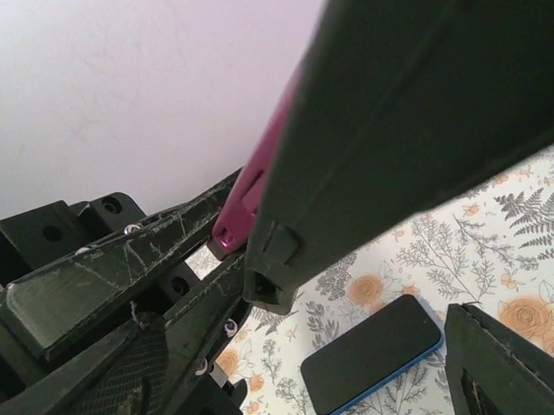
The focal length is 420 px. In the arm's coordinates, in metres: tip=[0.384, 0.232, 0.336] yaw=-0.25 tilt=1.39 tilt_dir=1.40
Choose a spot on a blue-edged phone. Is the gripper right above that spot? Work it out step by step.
Blue-edged phone: at (398, 335)
Where the gripper would land: below the image
Error right in the image ≈ -0.035 m
Error up in the image ≈ 0.198 m
Image right, in the arm's axes = (cos(yaw), sin(yaw)) = (cos(-0.25), sin(-0.25)) = (0.969, -0.247)
Image up, in the arm's axes = (-sin(yaw), cos(yaw)) = (0.247, 0.969)
Move = error right × image right + error up × image up = -0.035 × (0.969, -0.247) + 0.198 × (0.247, 0.969) = (0.015, 0.201) m
Goal = tip + move = (0.384, 0.232) + (0.015, 0.201) = (0.399, 0.433) m
Length of the move = √(0.015² + 0.201²) = 0.202 m
Lined up (within 0.02 m)? 0.202 ≥ 0.02, so no
